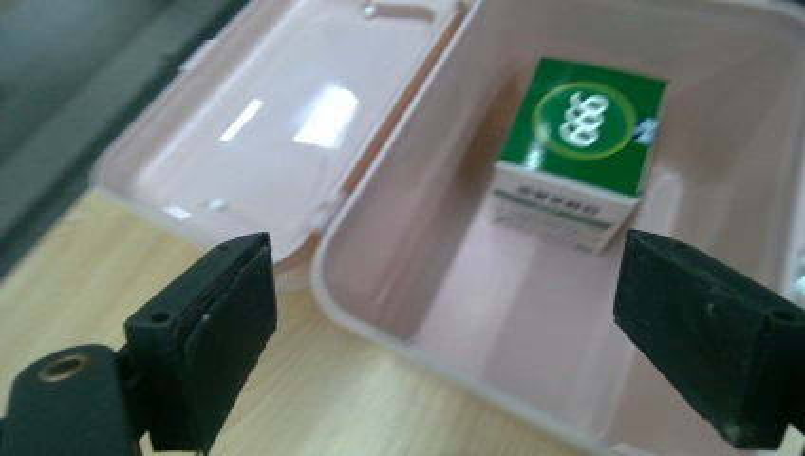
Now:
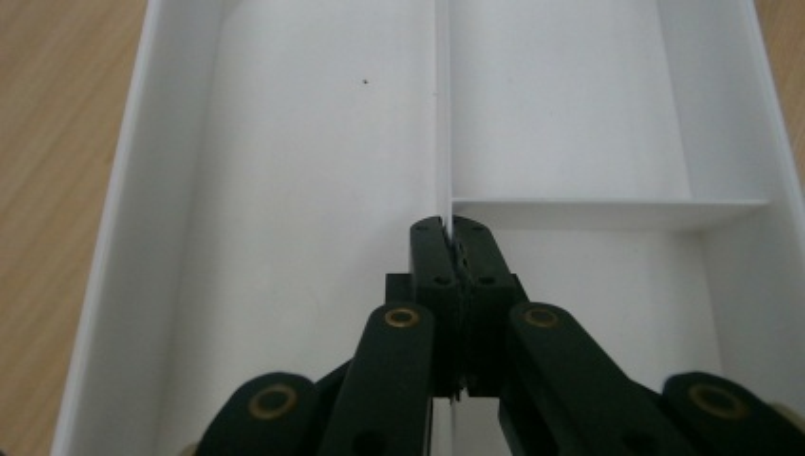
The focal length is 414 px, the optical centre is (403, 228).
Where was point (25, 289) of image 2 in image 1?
out of view
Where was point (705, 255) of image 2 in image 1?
out of view
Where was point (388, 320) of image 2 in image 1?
on the gripper
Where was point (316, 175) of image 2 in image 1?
out of view
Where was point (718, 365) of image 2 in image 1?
out of view
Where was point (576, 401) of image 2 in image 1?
on the gripper
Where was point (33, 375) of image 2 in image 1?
out of view
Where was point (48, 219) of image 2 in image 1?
out of view
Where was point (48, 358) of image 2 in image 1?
out of view
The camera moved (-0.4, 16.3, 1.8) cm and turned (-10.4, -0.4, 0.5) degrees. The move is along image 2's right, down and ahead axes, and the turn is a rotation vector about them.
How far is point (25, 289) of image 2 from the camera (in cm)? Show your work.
In image 1: out of view, so can't triangulate
Estimated depth ~ 24.8 cm
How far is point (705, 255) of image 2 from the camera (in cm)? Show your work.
In image 1: out of view, so can't triangulate
Estimated depth ~ 18.1 cm
